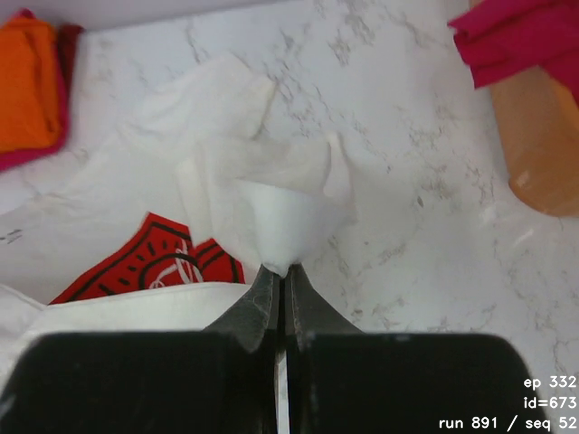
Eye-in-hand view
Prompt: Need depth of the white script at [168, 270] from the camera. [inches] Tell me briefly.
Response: 18in.

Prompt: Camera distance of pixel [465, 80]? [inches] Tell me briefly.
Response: Roughly 18in from the viewpoint.

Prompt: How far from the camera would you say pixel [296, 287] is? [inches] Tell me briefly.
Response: About 4in.

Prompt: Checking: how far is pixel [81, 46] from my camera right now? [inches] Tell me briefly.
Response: Maybe 25in.

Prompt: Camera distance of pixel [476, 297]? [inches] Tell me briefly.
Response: 15in, roughly.

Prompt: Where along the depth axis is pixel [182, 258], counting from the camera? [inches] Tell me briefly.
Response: Pixel [182, 258] sits about 18in away.

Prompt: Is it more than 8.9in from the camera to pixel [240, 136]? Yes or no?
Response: Yes

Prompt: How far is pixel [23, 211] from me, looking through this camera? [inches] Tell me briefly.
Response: I'd say 22in.

